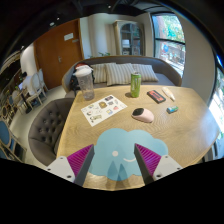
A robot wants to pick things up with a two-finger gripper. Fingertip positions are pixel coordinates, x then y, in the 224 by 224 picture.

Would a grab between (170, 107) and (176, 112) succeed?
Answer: Yes

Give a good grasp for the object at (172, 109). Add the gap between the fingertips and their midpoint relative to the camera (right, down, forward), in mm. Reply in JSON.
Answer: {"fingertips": [[167, 106], [177, 114]], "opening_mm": 79, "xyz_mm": [341, -7, 408]}

